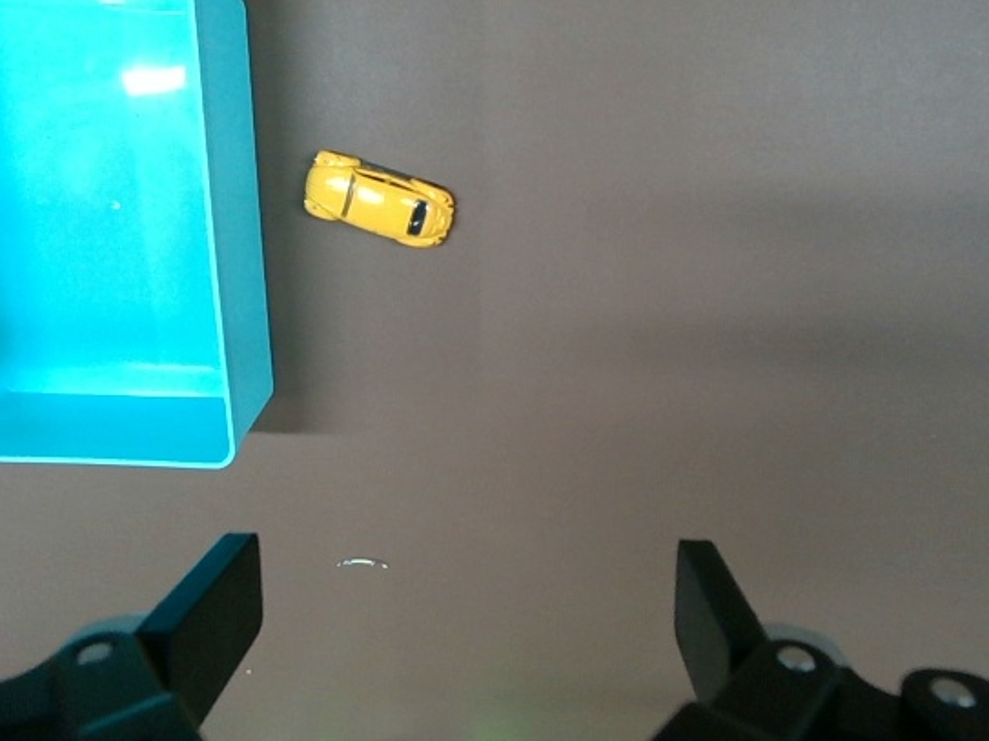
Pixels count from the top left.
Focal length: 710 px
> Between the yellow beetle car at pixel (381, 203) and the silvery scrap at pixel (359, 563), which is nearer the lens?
the yellow beetle car
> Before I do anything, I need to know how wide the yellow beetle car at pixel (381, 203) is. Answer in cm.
4.5 centimeters
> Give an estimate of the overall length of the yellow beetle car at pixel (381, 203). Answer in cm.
10.7 centimeters
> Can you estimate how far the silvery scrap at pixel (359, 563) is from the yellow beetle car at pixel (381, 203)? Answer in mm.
310 millimeters
